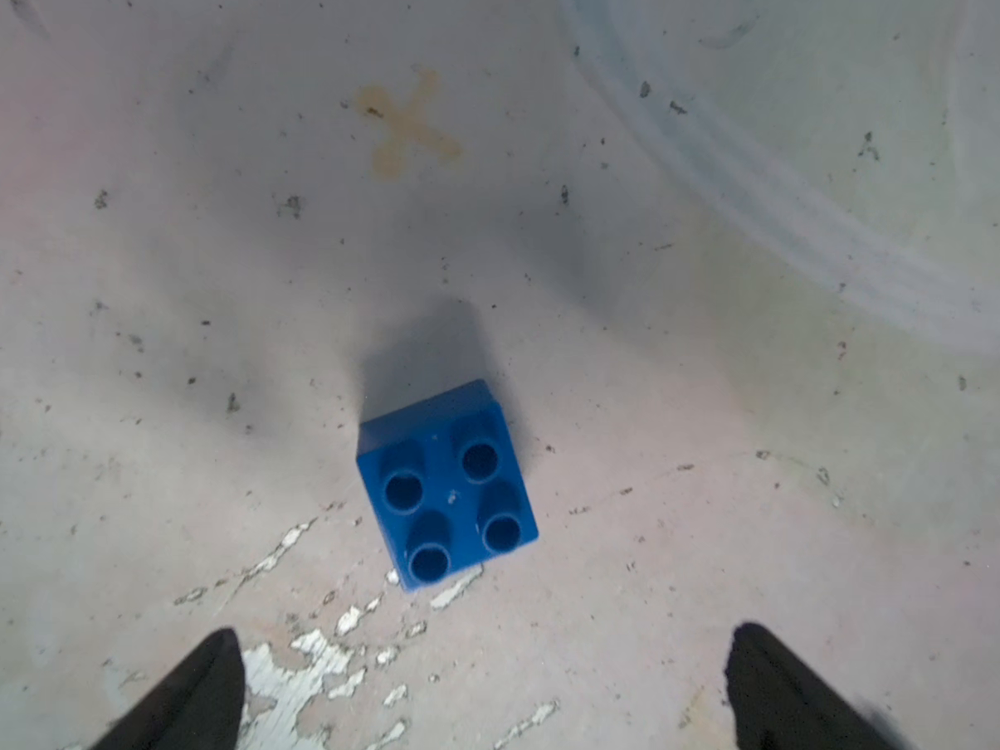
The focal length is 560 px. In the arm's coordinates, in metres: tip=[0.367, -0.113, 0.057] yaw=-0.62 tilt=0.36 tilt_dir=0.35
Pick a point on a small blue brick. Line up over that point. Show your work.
Small blue brick: pixel (446, 484)
Going straight down, the gripper lands at: (461, 546)
Offset right in the picture ≈ -0.002 m
Offset up in the picture ≈ 0.013 m
Picture right, in the arm's axes = (cos(yaw), sin(yaw)) = (cos(-0.62), sin(-0.62)) = (0.814, -0.581)
Picture up, in the arm's axes = (-sin(yaw), cos(yaw)) = (0.581, 0.814)
Move = offset right * picture right + offset up * picture up = -0.002 * (0.814, -0.581) + 0.013 * (0.581, 0.814) = (0.006, 0.012) m
Goal = tip + move = (0.367, -0.113) + (0.006, 0.012) = (0.373, -0.101) m
Distance to move = sqrt(0.006^2 + 0.012^2) = 0.013 m
Lined up before moving (within 0.02 m)? 0.013 < 0.02, so yes
